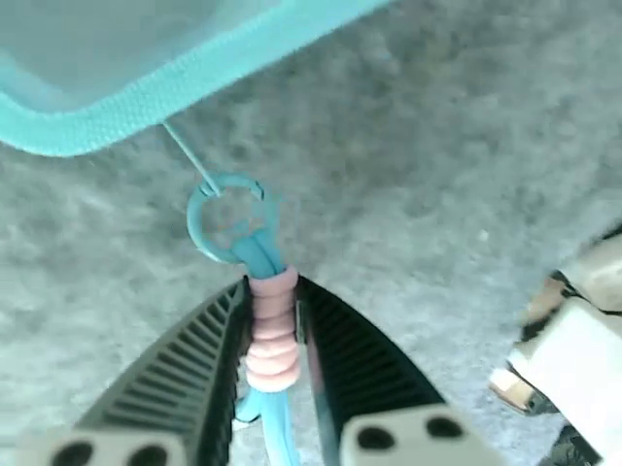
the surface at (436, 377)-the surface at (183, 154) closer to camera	The surface at (183, 154).
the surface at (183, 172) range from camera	5.5 inches.
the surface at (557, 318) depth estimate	8.5 inches.
